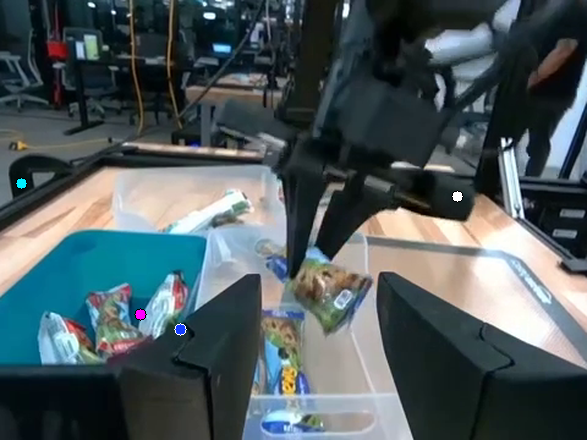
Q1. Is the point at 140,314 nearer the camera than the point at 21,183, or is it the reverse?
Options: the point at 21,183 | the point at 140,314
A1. the point at 140,314

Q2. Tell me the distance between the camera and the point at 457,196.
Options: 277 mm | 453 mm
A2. 277 mm

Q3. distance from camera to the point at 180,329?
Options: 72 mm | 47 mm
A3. 72 mm

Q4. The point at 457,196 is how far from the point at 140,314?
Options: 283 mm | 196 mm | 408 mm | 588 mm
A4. 283 mm

